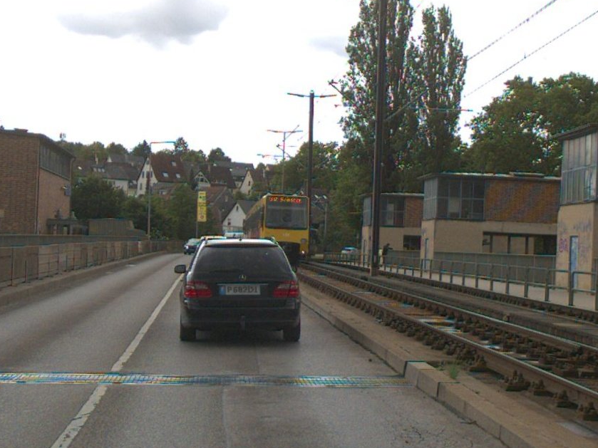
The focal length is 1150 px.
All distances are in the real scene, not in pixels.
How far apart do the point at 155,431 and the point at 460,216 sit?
58212 millimetres

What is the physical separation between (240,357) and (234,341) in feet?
7.67

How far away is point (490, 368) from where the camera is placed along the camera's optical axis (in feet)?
43.4

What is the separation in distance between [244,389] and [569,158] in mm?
32545

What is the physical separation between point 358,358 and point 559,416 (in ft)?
16.1

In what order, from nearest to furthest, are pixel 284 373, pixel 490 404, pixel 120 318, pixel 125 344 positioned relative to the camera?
pixel 490 404, pixel 284 373, pixel 125 344, pixel 120 318

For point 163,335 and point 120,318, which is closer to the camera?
point 163,335

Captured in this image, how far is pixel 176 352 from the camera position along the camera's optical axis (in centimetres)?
1483

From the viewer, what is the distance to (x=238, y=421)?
30.9 feet

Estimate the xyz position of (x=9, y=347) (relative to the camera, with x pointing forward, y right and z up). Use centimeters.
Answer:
(1502, -381, -156)

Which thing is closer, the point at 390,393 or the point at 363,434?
the point at 363,434

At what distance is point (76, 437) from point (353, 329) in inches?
395

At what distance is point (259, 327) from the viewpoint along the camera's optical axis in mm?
15818

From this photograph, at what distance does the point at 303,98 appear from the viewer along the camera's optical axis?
67306mm

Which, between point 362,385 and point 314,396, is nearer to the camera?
point 314,396

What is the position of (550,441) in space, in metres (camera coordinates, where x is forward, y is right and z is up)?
(7.77, 1.68, -1.39)

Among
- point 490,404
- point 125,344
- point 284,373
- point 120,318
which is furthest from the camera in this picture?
point 120,318

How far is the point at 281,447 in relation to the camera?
8247 millimetres

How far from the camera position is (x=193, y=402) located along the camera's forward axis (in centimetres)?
1037

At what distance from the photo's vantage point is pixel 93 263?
46.9m

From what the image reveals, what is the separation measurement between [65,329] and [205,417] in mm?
9198

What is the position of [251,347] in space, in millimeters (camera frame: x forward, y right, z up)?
(15855, -649, -1622)

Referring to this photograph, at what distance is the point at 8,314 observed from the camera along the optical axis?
20.8 metres
